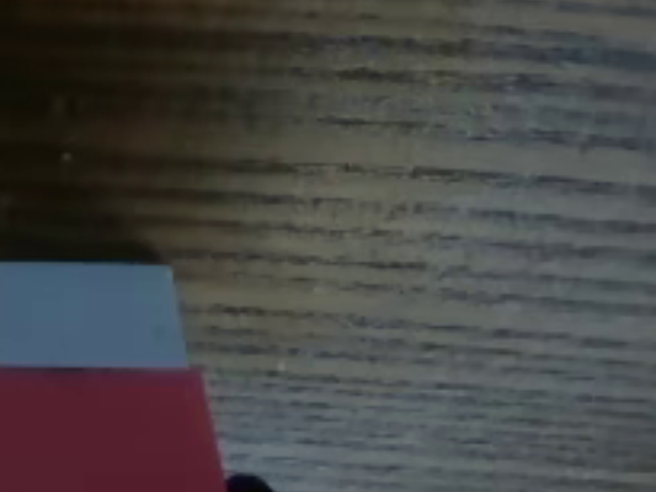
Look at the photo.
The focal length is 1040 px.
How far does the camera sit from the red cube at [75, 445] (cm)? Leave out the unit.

9.3

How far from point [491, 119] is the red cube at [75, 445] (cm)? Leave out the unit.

6.7

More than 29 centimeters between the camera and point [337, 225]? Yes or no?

no

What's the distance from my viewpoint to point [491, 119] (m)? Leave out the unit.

0.133

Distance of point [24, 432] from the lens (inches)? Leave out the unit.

3.6

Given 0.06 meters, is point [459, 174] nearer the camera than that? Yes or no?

no

